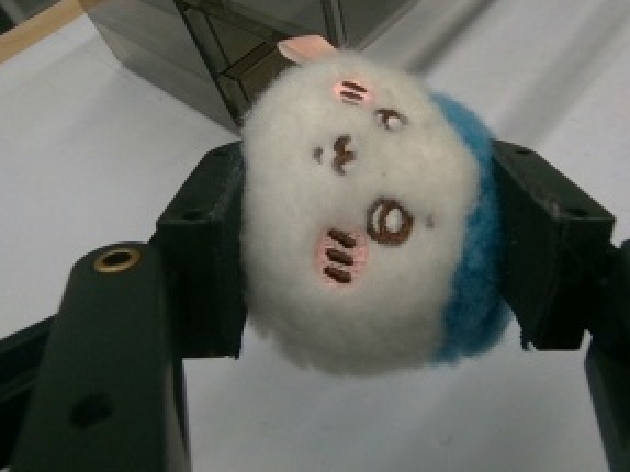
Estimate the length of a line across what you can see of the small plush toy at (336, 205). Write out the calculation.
Real size ≈ 5.0 cm
Opposite edges: (245, 214), (494, 191)
Apparent size = sqrt((494 - 245)^2 + (214 - 191)^2) = 250 px
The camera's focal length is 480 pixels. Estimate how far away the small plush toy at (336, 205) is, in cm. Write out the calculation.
Distance = focal length * real size / apparent size = 480 * 5.0 / 250 = 9.6 cm
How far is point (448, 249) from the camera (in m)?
0.092
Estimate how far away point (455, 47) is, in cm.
25.2
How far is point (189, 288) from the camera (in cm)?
8.0
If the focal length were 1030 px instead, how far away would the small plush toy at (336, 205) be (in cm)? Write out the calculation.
Distance = focal length * real size / apparent size = 1030 * 5.0 / 250 = 20.6 cm
